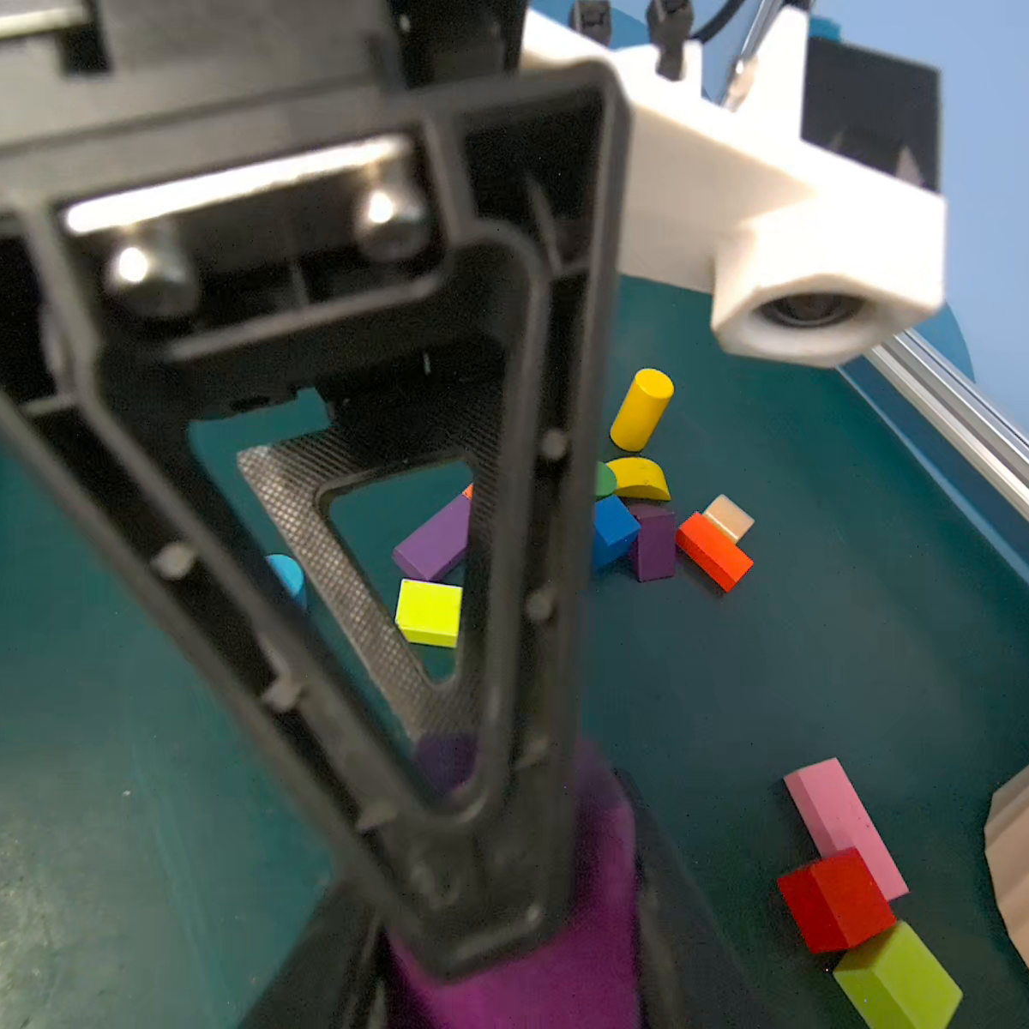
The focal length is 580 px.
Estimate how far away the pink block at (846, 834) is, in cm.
30.9
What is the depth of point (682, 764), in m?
0.322
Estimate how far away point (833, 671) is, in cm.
38.0
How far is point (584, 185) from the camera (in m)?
0.061
